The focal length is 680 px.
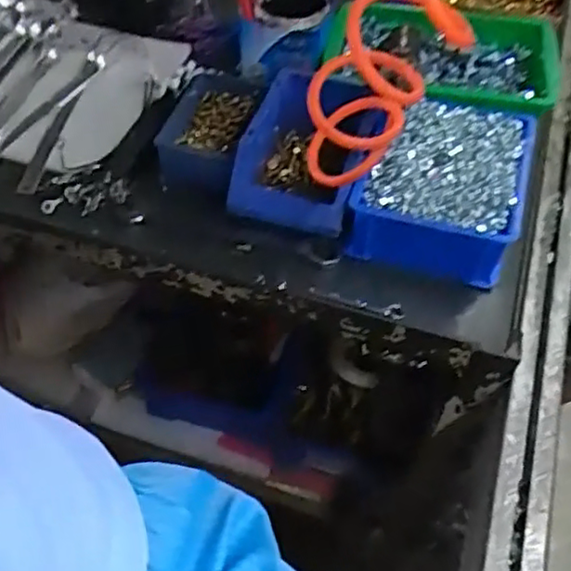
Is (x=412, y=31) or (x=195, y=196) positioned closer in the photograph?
(x=195, y=196)

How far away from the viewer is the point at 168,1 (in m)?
0.923

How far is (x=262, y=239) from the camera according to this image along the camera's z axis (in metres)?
0.673

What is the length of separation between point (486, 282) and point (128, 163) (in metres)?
0.386

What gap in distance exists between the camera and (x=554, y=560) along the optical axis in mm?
487

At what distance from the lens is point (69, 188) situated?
70.0cm

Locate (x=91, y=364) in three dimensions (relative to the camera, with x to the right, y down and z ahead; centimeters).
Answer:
(-29.5, 11.9, 100.2)

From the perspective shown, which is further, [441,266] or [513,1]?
[513,1]

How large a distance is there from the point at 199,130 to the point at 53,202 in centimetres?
18.4

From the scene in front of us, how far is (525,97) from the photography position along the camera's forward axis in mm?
754

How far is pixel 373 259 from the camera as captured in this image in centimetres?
66.3

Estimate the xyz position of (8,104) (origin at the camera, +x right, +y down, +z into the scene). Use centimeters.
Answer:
(-31.3, -20.5, 75.9)

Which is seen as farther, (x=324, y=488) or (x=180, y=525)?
(x=324, y=488)

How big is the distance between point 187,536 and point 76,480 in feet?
0.209

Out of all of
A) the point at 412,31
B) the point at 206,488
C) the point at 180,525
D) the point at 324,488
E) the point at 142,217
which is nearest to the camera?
the point at 180,525

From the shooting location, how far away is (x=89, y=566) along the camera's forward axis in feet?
0.802

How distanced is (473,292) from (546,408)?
12.3 cm

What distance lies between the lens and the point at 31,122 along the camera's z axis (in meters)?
0.749

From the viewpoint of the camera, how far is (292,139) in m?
0.773

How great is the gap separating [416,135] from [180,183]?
24.2cm

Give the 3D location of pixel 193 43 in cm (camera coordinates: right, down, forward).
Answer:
(-12.3, -31.8, 91.6)

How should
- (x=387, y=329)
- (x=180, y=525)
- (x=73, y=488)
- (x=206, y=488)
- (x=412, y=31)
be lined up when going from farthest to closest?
(x=412, y=31)
(x=387, y=329)
(x=206, y=488)
(x=180, y=525)
(x=73, y=488)

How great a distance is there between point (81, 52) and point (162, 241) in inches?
14.66
